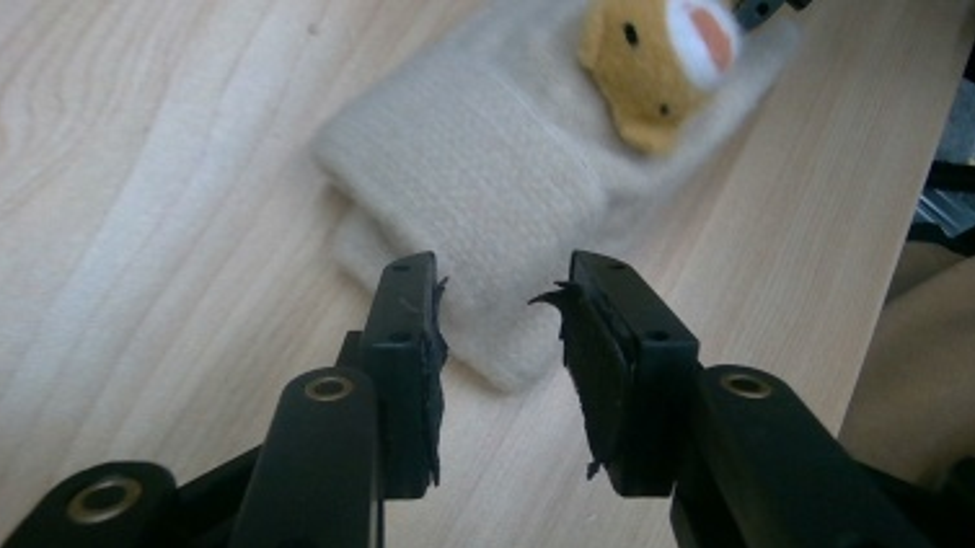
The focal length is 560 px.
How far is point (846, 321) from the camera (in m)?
0.22
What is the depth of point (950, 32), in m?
0.27
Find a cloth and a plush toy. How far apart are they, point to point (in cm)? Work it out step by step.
Cloth: at (487, 169), depth ≈ 16.4 cm
Plush toy: at (658, 45), depth ≈ 16.1 cm
Gap in the image plane ≈ 6.1 cm
Depth gap = 16.4 - 16.1 = 0.3 cm
Total distance = sqrt(gap in the image plane^2 + depth gap^2) = sqrt(6.1^2 + 0.3^2) = 6.1 cm
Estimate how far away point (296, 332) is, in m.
0.17
